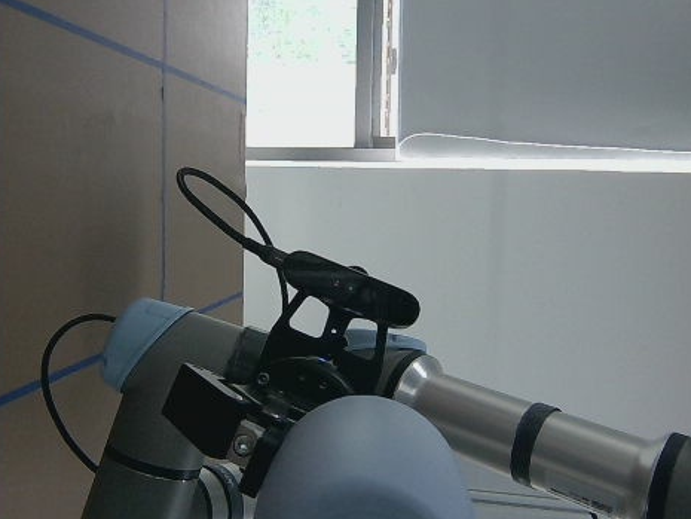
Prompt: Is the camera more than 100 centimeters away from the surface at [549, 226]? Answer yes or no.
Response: Yes.

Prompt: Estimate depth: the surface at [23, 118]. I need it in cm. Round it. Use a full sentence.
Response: From the viewpoint of this photo, the surface at [23, 118] is 69 centimeters away.

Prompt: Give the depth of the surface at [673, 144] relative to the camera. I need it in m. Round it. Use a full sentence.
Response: The estimated depth of the surface at [673, 144] from the camera is 2.37 meters.

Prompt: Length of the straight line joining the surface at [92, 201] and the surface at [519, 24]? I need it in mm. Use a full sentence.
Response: The vector from the surface at [92, 201] to the surface at [519, 24] has a length of 1979 millimeters.

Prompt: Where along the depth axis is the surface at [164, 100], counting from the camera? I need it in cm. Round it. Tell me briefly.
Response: The surface at [164, 100] sits 102 centimeters from the camera.

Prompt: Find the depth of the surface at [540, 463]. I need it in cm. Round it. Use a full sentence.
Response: The range from the camera to the surface at [540, 463] is 53 centimeters.

